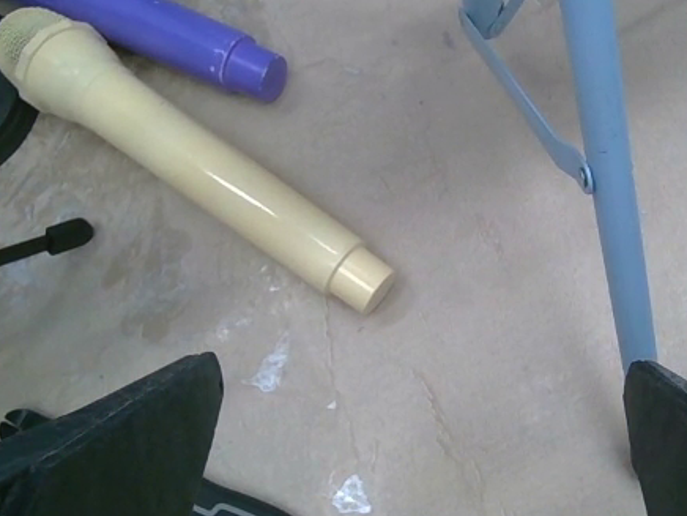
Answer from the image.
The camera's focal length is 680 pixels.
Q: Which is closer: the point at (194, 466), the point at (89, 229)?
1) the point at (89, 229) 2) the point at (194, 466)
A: 2) the point at (194, 466)
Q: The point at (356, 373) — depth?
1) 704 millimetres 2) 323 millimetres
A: 2) 323 millimetres
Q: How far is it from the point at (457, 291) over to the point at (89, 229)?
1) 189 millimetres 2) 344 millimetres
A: 1) 189 millimetres
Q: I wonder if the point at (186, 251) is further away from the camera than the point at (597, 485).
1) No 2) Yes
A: 2) Yes
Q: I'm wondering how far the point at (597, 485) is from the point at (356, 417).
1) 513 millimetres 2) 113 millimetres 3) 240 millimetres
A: 2) 113 millimetres
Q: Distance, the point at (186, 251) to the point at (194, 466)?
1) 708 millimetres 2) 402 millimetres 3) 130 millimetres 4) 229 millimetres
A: 4) 229 millimetres
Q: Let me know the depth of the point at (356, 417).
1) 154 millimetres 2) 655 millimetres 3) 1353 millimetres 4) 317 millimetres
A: 4) 317 millimetres
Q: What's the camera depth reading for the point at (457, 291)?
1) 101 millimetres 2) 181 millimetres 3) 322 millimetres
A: 3) 322 millimetres
